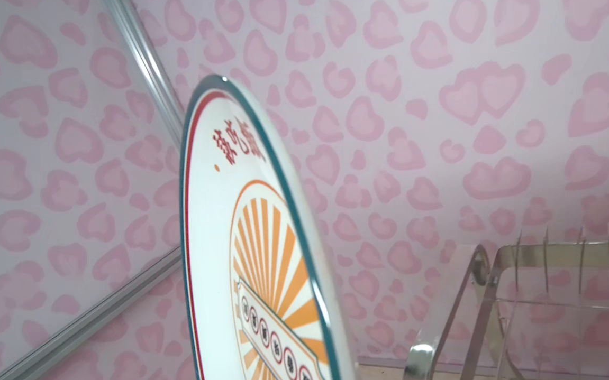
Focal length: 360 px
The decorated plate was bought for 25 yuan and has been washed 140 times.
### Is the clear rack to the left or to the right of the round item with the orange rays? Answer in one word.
Right

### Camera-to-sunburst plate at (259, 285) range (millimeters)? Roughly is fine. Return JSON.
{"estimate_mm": 171}

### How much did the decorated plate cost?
25 yuan

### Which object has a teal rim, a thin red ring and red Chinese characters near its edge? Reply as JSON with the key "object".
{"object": "plate"}

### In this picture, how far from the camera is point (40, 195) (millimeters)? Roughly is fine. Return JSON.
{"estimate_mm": 631}

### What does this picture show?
A white plate with an orange sunburst design and Chinese characters is seen at a steep angle in front of a pink heart-patterned backdrop, with a clear rack to one side.

